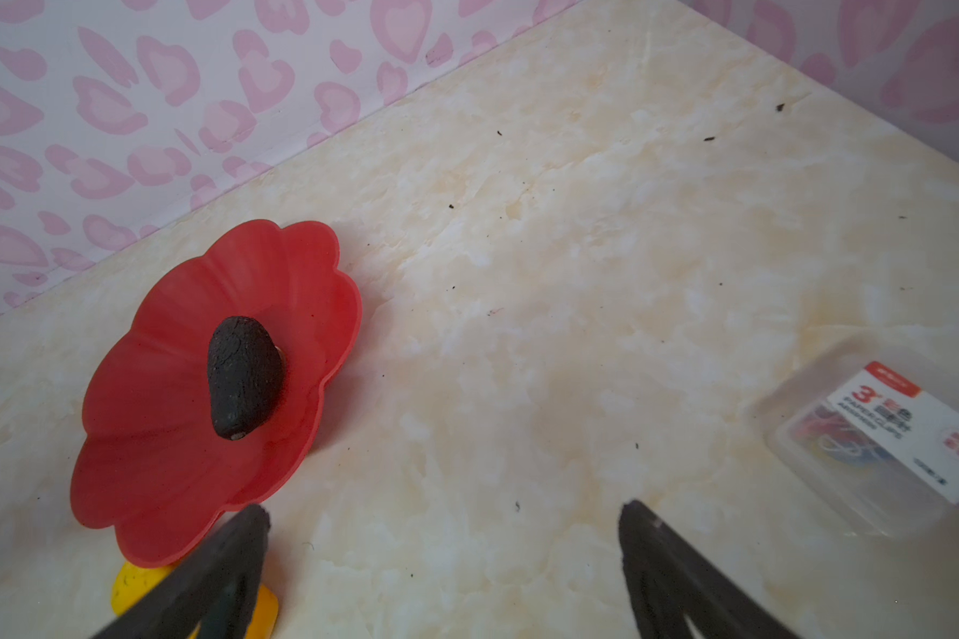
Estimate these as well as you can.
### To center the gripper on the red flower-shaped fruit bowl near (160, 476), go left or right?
Left.

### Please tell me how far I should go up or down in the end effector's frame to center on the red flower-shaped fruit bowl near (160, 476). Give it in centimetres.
Down 13.9 centimetres.

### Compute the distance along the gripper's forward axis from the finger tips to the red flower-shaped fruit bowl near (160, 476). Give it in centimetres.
13.5 centimetres.

